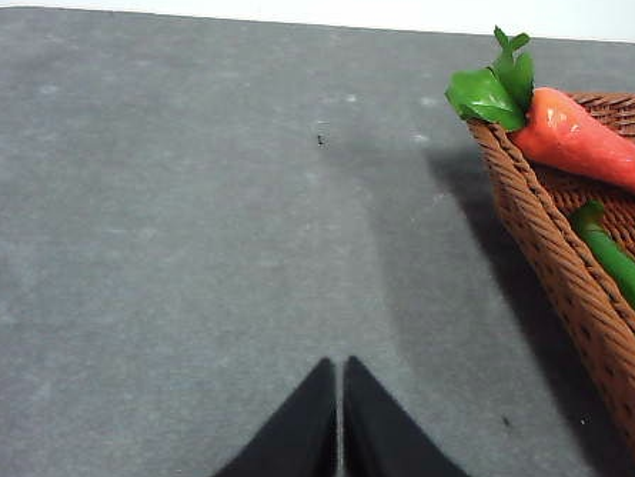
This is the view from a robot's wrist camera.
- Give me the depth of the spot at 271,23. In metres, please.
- roughly 0.703 metres
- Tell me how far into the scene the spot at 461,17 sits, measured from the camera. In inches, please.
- roughly 27.9 inches
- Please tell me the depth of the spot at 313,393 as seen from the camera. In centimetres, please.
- roughly 10.6 centimetres
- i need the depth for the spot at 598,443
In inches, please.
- roughly 10.4 inches
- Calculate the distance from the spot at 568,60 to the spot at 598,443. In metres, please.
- roughly 0.499 metres
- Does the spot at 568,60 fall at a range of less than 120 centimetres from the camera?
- yes
